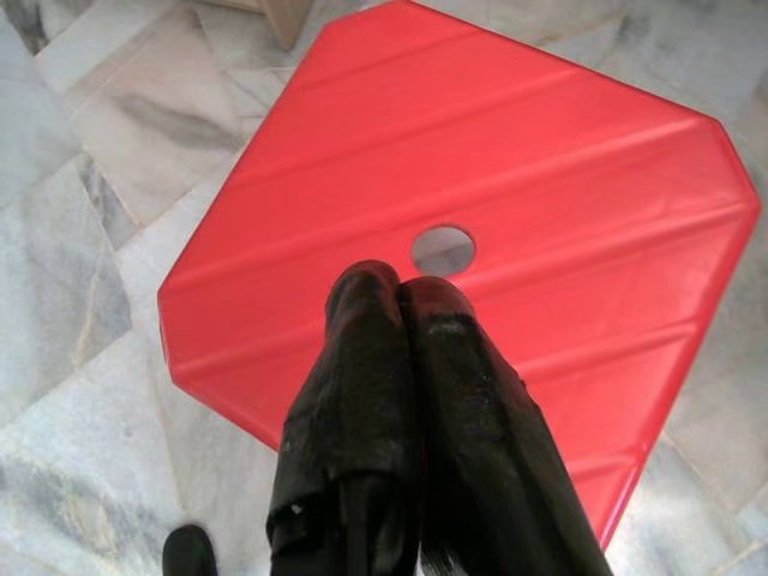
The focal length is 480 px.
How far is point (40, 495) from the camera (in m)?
0.73
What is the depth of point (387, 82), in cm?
28.5
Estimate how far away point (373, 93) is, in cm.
28.5
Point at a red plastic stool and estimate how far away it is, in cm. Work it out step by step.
Location: (504, 155)
Opposite edges: (235, 166), (688, 371)
Apparent span = sqrt((688 - 235)^2 + (371 - 166)^2) = 497 px
True span ≈ 26.6 cm
Depth = focal length * true span / apparent span = 480 * 26.6 / 497 = 25.7 cm
